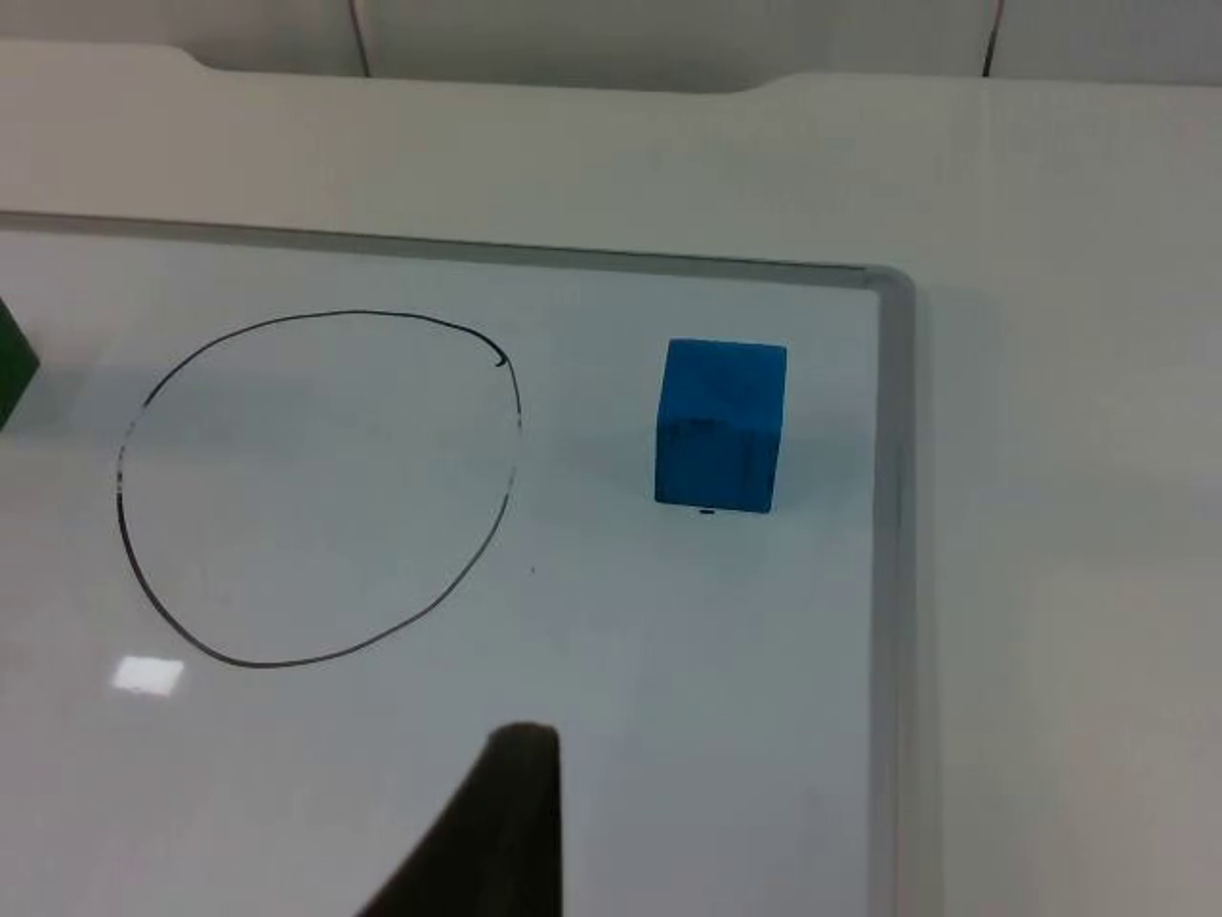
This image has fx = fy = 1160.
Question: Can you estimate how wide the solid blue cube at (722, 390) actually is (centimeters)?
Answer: ~4.8 centimeters

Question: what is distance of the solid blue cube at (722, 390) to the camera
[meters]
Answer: ~0.460 meters

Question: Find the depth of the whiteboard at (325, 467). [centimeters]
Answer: ~51.3 centimeters

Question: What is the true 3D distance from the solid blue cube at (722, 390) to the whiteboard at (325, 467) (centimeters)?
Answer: ~18.0 centimeters

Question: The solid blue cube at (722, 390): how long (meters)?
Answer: ~0.068 meters

